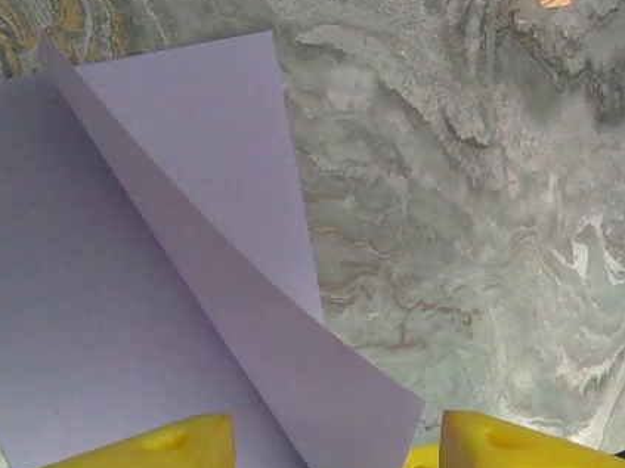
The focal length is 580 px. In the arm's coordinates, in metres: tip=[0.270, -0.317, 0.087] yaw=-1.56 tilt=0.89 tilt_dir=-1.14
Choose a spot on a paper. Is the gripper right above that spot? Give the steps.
Paper: at (90, 347)
Where the gripper would land: (121, 350)
Error right in the image ≈ -0.007 m
Error up in the image ≈ 0.002 m
Image right, in the arm's axes = (cos(yaw), sin(yaw)) = (cos(-1.56), sin(-1.56)) = (0.011, -1.000)
Image up, in the arm's axes = (-sin(yaw), cos(yaw)) = (1.000, 0.011)
Move = error right · image right + error up · image up = -0.007 · (0.011, -1.000) + 0.002 · (1.000, 0.011) = (0.002, 0.007) m
Target = tip + move = (0.270, -0.317) + (0.002, 0.007) = (0.272, -0.310) m
Length of the move = √(0.002² + 0.007²) = 0.007 m
Lined up (within 0.02 m)? 0.007 < 0.02, so yes
